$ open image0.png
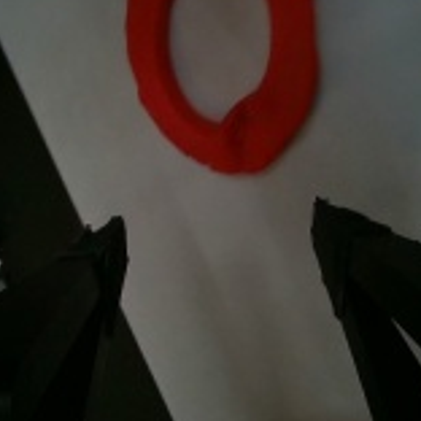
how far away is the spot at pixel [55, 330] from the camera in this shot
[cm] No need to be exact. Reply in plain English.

Along the camera's viewing axis, the spot at pixel [55, 330] is 9 centimeters out.

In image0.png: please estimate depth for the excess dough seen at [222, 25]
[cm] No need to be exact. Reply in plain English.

The excess dough seen at [222, 25] appears at a camera distance of 19 centimeters.

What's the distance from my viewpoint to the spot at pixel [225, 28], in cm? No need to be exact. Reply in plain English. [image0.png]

The depth of the spot at pixel [225, 28] is 19 centimeters.

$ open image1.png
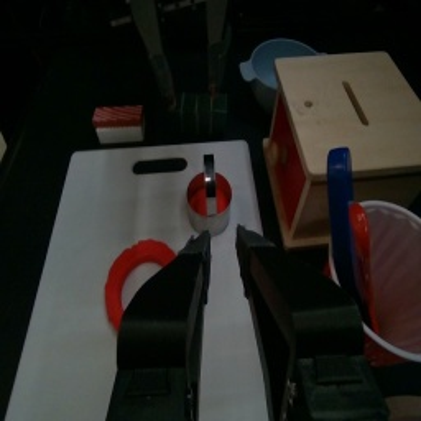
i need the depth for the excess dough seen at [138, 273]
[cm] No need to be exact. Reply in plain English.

From the viewpoint of this photo, the excess dough seen at [138, 273] is 30 centimeters away.

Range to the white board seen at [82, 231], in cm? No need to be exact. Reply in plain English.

Looking through the camera, the white board seen at [82, 231] is about 33 centimeters away.

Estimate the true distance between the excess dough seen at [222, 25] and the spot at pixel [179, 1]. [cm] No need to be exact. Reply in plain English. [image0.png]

The distance separating the excess dough seen at [222, 25] and the spot at pixel [179, 1] is roughly 2 centimeters.

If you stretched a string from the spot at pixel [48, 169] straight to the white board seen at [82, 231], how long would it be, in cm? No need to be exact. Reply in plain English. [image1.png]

The segment joining the spot at pixel [48, 169] and the white board seen at [82, 231] has a length of 11 centimeters.

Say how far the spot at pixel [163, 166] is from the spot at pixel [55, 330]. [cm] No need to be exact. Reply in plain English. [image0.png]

Straight-line distance, the spot at pixel [163, 166] to the spot at pixel [55, 330]: 13 centimeters.

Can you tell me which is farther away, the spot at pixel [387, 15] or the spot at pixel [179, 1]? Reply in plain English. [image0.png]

Out of the spot at pixel [387, 15] and the spot at pixel [179, 1], the one further from the camera is the spot at pixel [179, 1].

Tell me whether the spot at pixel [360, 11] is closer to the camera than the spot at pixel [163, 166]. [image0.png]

yes

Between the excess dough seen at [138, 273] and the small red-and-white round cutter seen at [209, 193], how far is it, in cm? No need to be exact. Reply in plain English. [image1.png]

From the small red-and-white round cutter seen at [209, 193] to the excess dough seen at [138, 273] it is 11 centimeters.

